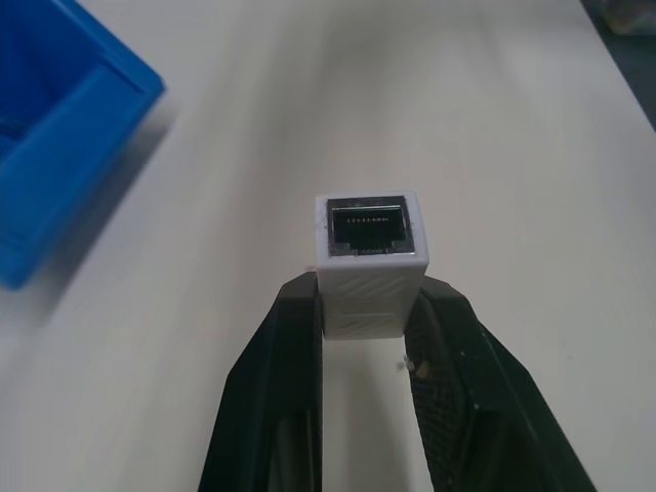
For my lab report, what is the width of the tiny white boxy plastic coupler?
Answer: 0.021 m
